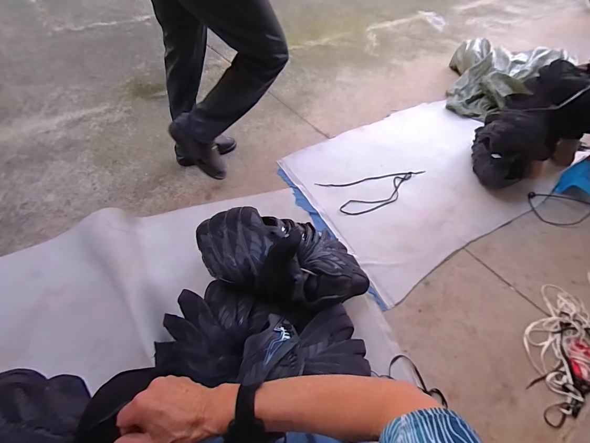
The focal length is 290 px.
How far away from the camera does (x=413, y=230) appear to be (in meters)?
1.148

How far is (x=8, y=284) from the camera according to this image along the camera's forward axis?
97.8cm

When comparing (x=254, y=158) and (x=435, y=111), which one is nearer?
(x=254, y=158)

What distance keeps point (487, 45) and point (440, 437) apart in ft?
8.069

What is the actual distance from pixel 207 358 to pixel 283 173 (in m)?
0.820

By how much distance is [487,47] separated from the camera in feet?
6.315

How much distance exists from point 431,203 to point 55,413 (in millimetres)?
1288

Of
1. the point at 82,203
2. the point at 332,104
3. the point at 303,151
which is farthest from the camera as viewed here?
the point at 332,104

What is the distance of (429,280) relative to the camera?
103.4 centimetres

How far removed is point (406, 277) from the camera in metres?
1.031

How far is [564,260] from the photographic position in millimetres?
1165

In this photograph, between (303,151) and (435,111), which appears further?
(435,111)

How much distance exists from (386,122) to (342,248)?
0.974 meters

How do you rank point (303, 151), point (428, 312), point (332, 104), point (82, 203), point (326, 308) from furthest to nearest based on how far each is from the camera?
point (332, 104), point (303, 151), point (82, 203), point (428, 312), point (326, 308)

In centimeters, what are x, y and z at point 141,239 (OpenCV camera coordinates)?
(-51.6, 5.9, 98.3)

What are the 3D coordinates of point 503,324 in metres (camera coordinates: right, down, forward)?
(0.692, 0.341, 0.972)

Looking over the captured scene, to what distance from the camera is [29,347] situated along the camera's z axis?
819 millimetres

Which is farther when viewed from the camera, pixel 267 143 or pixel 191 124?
pixel 267 143

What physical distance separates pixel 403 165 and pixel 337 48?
55.37 inches

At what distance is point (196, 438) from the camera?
30.5 centimetres

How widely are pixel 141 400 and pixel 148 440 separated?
0.137 ft

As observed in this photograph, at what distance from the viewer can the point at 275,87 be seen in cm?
172.1

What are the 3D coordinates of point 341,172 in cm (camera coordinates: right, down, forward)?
(21.3, -22.3, 132.8)
